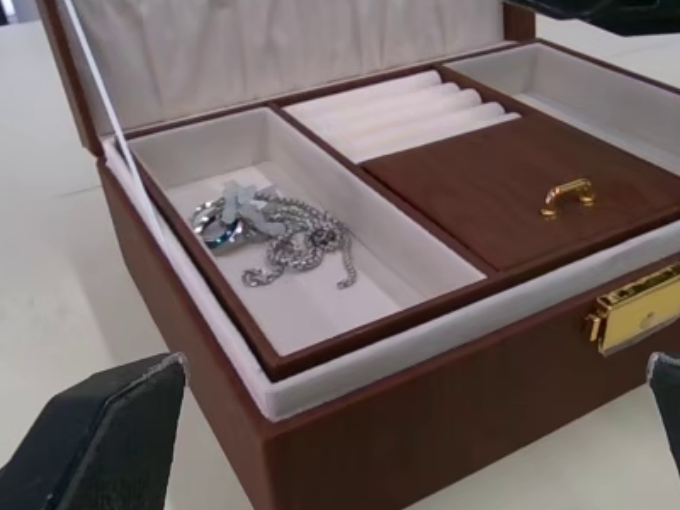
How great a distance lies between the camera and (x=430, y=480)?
0.177 metres

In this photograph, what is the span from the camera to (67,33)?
0.882 ft

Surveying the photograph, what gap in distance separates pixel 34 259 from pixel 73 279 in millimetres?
32

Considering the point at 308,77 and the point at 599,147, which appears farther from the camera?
the point at 308,77

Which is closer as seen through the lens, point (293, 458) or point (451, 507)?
point (293, 458)

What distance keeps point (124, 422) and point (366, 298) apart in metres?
0.141

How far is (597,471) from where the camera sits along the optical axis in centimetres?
18.8

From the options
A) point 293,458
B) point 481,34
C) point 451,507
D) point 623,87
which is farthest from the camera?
point 481,34

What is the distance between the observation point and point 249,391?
152 millimetres

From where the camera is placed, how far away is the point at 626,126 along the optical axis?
0.300 metres

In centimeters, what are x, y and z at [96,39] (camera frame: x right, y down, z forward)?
(-9.6, -8.5, 27.5)

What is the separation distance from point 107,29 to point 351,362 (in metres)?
0.194

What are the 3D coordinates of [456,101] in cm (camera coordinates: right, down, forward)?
(4.9, -6.4, 28.3)

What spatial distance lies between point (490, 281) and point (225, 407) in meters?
0.075

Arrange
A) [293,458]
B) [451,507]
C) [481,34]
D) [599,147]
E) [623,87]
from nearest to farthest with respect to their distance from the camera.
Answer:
[293,458] → [451,507] → [599,147] → [623,87] → [481,34]

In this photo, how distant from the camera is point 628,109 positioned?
297mm

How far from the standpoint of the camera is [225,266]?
23.3 cm

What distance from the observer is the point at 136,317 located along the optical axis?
0.265 metres

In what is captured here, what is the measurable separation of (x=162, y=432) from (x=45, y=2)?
22.1 centimetres

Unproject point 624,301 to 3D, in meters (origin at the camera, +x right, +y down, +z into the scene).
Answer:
(0.077, 0.013, 0.177)

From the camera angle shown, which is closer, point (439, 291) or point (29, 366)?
point (439, 291)

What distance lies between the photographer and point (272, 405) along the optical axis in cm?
14.5

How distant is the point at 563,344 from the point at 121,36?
0.211m
